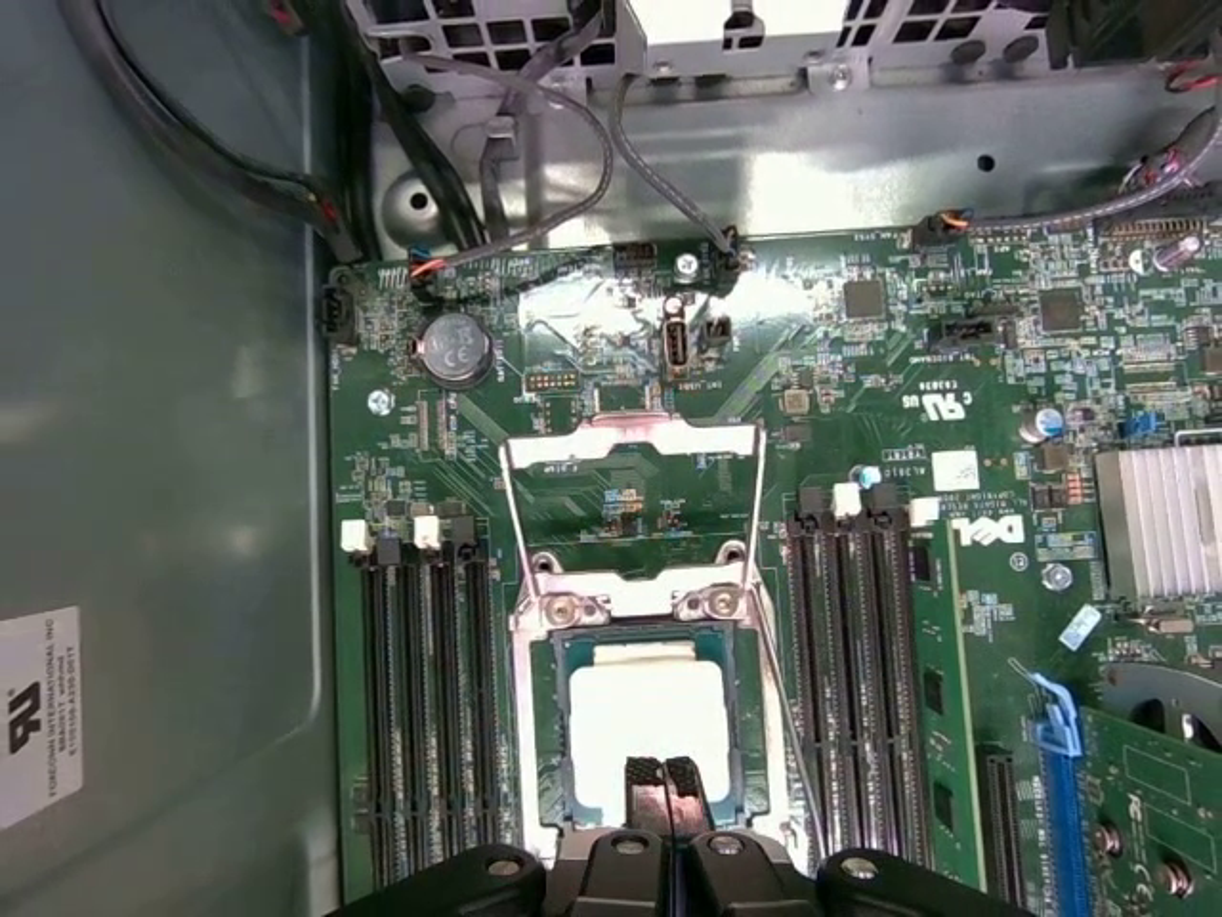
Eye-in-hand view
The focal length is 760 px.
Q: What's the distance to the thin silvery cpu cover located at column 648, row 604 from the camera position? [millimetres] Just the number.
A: 214
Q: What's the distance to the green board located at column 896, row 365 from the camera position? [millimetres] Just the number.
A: 224
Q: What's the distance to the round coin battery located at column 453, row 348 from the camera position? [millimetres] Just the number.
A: 222
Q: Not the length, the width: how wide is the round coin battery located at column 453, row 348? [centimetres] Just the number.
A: 2.3
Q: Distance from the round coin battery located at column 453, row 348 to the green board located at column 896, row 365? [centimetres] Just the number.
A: 13.1
